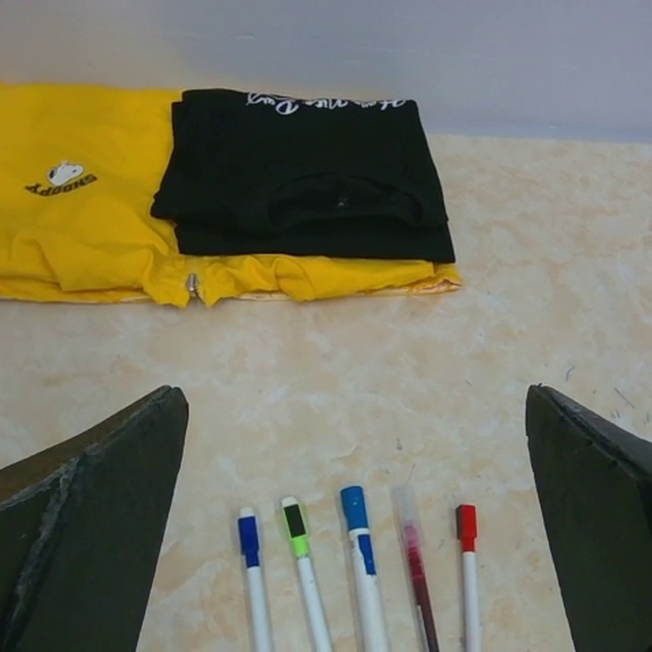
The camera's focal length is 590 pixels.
- Sideways move to line up with the white pen located at x=247, y=526, please. A rough figure will do.
- 7 cm to the left
- What is the current distance between the fingertips and the red pen cap located at x=463, y=515? A rough figure will do.
- 32 cm
- how far in front of the tool tip is the white pen located at x=247, y=526, along the approach
A rough figure will do.
- 7 cm
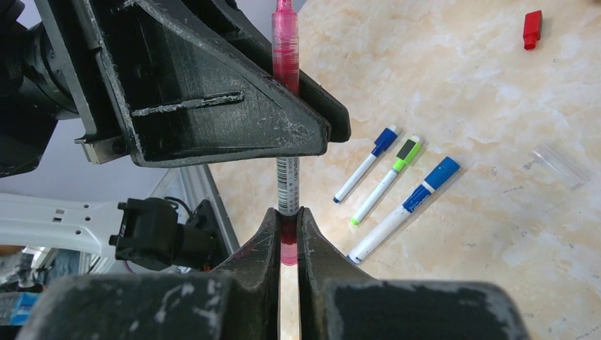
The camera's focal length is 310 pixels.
- Sideways move to line up with the red pen cap located at x=533, y=23, please. A rough figure will do.
- 22 cm to the right
- how far in front of the tool tip is the red pen cap located at x=533, y=23, along the approach
A rough figure will do.
- 20 cm
